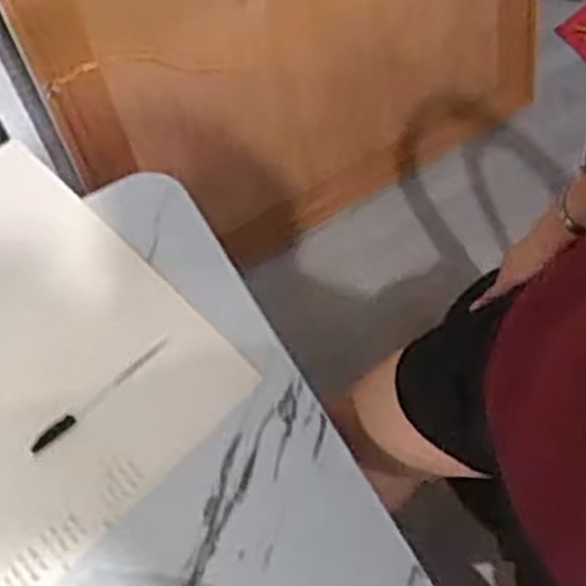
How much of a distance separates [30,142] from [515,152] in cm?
97.5

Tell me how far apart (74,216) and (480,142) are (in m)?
1.059

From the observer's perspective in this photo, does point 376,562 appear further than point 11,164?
No

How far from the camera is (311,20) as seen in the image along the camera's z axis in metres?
1.388

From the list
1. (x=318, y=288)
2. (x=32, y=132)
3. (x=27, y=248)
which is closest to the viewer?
(x=27, y=248)

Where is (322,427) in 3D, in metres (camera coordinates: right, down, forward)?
(0.029, 0.120, 0.818)

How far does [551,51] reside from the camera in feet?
5.801

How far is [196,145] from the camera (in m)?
1.422

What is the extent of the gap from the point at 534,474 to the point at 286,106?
101.0 cm

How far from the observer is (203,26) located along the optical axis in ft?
4.221

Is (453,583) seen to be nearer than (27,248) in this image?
No

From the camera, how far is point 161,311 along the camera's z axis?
0.871 metres

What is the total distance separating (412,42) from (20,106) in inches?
27.51

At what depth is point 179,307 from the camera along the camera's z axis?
34.43 inches

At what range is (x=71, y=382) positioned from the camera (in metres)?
0.839

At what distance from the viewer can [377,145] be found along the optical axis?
1.610 metres

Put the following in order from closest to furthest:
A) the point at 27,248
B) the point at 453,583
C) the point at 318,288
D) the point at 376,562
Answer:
the point at 376,562 → the point at 27,248 → the point at 453,583 → the point at 318,288

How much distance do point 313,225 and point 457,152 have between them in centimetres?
35.1

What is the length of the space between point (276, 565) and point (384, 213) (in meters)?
0.964

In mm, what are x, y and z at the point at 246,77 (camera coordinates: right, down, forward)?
(-78, -355, 1389)

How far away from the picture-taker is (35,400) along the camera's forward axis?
0.831 metres

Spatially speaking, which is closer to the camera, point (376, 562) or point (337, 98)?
point (376, 562)

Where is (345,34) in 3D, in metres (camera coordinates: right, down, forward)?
(0.089, -0.447, 1.439)
